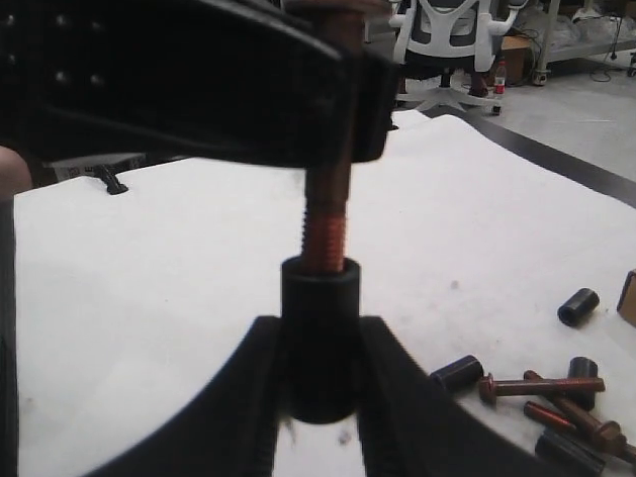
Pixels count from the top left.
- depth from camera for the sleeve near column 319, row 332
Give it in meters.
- Close to 0.106 meters.
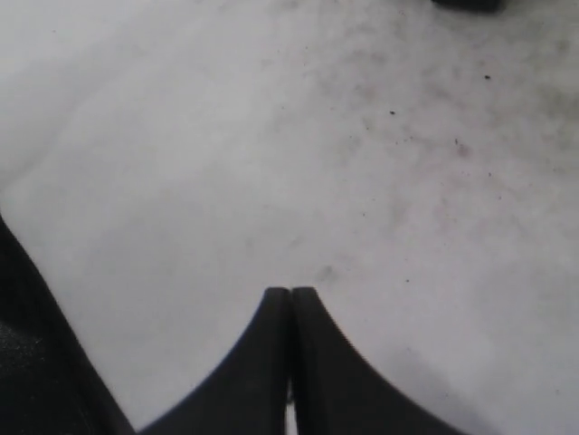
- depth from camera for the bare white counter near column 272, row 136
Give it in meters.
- Close to 0.258 meters.
